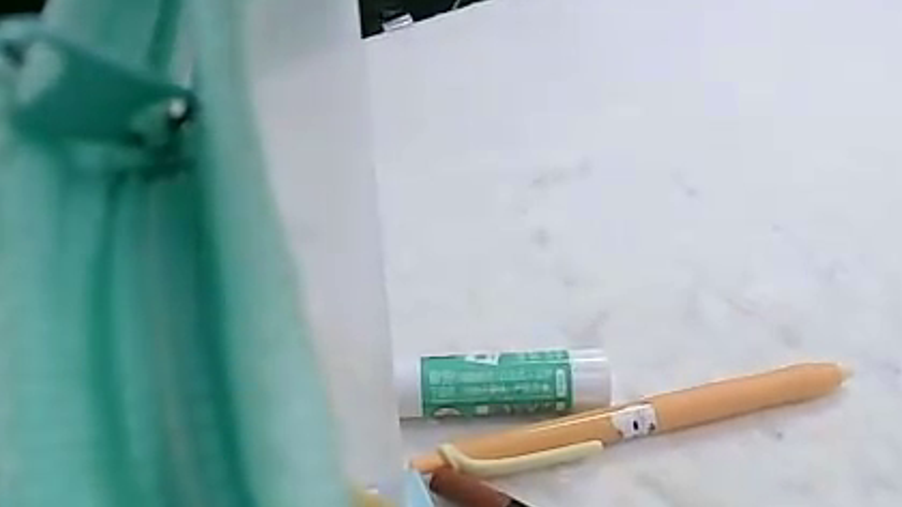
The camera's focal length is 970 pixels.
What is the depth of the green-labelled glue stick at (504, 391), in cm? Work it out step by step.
Actual span ~ 2.0 cm
Edge pixels: (504, 352), (505, 414)
Apparent span = sqrt((505 - 504)**2 + (414 - 352)**2) = 62 px
Depth = focal length * actual span / apparent span = 970 * 2.0 / 62 = 31.3 cm
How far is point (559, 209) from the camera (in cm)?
39.6
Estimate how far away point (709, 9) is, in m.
0.50
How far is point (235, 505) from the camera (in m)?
0.12
